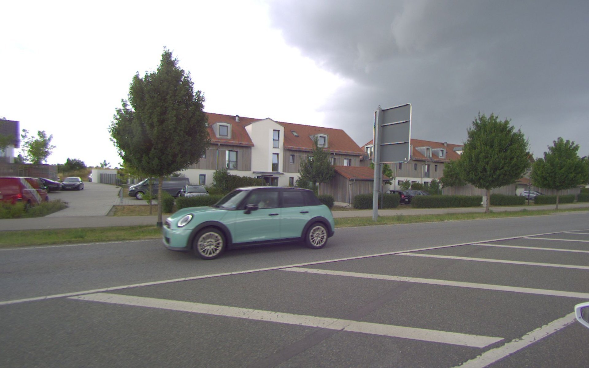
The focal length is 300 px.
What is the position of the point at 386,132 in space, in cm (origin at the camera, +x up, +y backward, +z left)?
(275, -1614, -480)

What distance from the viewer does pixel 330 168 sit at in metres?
26.4

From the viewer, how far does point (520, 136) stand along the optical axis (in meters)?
21.9

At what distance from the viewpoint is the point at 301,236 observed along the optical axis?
700 centimetres

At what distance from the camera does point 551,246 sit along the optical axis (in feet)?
26.1

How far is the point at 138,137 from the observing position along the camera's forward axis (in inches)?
438

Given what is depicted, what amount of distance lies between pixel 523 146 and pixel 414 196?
922 cm

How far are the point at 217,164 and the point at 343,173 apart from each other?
1573 cm

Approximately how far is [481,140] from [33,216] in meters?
28.0

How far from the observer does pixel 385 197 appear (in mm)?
26424

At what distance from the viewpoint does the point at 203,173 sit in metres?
34.4

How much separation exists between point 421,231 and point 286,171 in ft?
98.6

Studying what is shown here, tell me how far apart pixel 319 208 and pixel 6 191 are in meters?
17.6

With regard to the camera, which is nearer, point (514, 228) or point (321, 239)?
point (321, 239)

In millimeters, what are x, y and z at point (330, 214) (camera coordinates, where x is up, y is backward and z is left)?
(-668, -7443, -836)

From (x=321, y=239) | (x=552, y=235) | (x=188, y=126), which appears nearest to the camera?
(x=321, y=239)

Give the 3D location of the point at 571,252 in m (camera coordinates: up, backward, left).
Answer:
(-1.52, -7.18, -6.54)

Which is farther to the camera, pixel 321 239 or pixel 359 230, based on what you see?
pixel 359 230

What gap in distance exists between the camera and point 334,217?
300 inches

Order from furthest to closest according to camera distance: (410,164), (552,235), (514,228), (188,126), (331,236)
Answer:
1. (410,164)
2. (188,126)
3. (514,228)
4. (552,235)
5. (331,236)

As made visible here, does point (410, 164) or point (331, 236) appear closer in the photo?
point (331, 236)

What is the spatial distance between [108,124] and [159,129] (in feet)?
6.78

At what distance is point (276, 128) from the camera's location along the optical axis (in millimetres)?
38670
